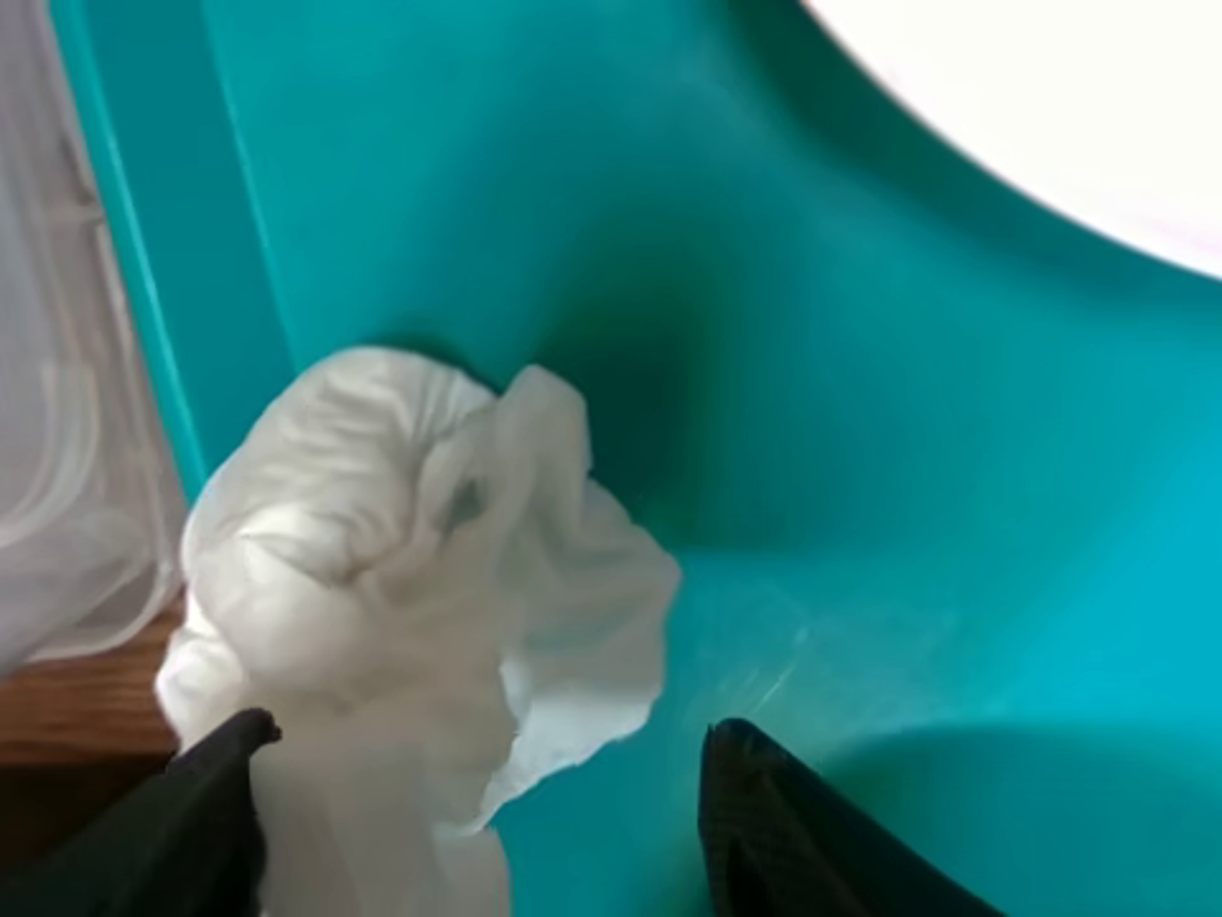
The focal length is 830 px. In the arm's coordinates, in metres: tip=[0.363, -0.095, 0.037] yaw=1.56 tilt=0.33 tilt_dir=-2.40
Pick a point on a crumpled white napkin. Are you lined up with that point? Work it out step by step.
Crumpled white napkin: pixel (421, 587)
Spot straight below the gripper: (494, 740)
Gap right in the picture ≈ -0.012 m
Gap up in the picture ≈ 0.015 m
Picture right, in the arm's axes = (cos(yaw), sin(yaw)) = (cos(1.56), sin(1.56)) = (0.011, 1.000)
Picture up, in the arm's axes = (-sin(yaw), cos(yaw)) = (-1.000, 0.011)
Move = gap right · picture right + gap up · picture up = -0.012 · (0.011, 1.000) + 0.015 · (-1.000, 0.011) = (-0.015, -0.012) m
Target = tip + move = (0.363, -0.095) + (-0.015, -0.012) = (0.348, -0.107) m
Length of the move = √((-0.015)² + (-0.012)²) = 0.019 m
Lined up (within 0.02 m)? 0.019 < 0.02, so yes
